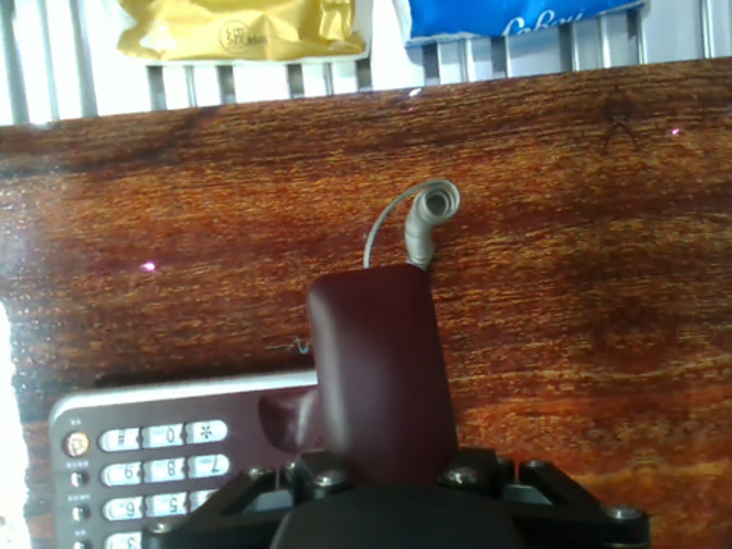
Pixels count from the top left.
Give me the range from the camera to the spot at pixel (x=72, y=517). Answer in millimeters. Roughly 381 mm from the viewpoint.
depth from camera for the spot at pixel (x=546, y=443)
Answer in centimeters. Its depth is about 40.9 cm.
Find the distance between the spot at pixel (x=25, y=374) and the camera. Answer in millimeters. 416 mm, roughly.
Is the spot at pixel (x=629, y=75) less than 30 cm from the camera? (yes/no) no
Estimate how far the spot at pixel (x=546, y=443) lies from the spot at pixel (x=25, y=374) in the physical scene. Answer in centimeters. That's roughly 30.9 cm.
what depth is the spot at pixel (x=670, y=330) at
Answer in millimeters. Looks like 400 mm.
